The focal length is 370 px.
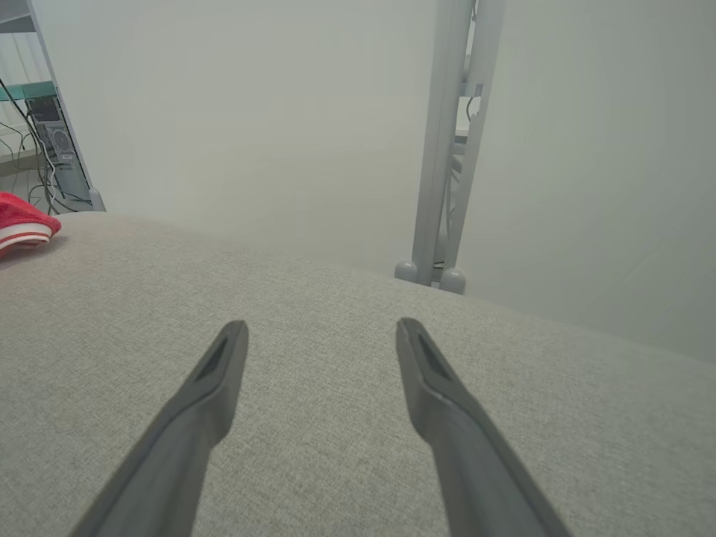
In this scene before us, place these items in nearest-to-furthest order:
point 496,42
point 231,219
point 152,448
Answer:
1. point 152,448
2. point 496,42
3. point 231,219

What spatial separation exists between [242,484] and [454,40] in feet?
1.728

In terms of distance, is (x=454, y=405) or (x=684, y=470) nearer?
(x=454, y=405)

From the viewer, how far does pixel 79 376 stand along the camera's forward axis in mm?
203

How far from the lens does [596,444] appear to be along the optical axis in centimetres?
18.6

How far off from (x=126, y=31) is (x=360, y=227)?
0.613 m

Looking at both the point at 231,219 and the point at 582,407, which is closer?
the point at 582,407

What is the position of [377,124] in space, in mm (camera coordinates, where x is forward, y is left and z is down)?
(562, -27, -210)

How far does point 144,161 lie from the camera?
0.850 meters

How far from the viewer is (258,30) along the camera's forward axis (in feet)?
1.915

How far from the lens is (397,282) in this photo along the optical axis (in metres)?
0.343

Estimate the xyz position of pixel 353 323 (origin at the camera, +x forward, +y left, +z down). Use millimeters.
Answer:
(267, 4, 40)

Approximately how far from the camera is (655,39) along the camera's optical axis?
15.86 inches

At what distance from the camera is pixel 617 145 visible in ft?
1.490

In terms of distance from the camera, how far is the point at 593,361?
0.819 feet

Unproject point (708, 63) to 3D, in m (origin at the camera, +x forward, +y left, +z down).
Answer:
(0.392, -0.342, -0.201)

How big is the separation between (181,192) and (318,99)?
17.19 inches

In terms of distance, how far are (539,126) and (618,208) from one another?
137mm

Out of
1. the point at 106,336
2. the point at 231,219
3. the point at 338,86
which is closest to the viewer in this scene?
the point at 106,336

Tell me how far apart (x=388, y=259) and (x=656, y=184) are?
0.359 metres

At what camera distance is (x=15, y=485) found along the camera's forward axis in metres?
0.143

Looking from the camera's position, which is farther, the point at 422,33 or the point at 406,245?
the point at 406,245

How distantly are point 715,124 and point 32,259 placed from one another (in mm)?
716
